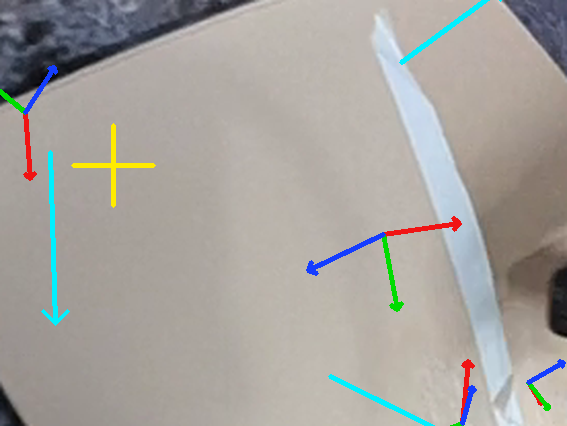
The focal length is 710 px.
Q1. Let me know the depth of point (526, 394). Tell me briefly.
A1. Looks like 6.3 inches.

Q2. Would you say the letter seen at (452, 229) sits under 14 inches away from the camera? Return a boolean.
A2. True

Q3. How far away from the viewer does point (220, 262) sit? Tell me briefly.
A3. 4.3 inches.

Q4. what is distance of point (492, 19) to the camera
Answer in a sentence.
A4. Point (492, 19) sits about 6.9 inches away.

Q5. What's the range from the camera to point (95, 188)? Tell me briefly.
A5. Around 3.8 inches.

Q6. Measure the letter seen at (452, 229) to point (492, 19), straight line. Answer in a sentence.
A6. It's about 2.5 inches.

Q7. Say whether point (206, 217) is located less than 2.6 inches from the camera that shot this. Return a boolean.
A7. False

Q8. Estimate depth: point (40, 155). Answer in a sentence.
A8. The camera is 3.6 inches from point (40, 155).

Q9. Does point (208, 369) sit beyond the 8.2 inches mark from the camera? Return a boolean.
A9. False

